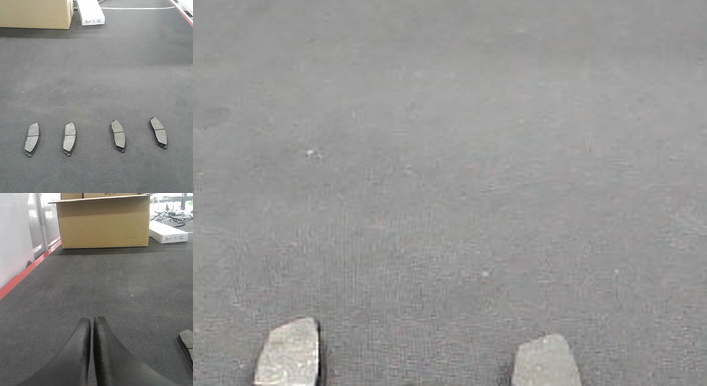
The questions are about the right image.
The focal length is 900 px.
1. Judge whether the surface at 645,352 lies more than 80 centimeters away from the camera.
no
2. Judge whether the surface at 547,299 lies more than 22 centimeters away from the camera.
yes
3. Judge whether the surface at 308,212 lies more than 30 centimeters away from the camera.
yes
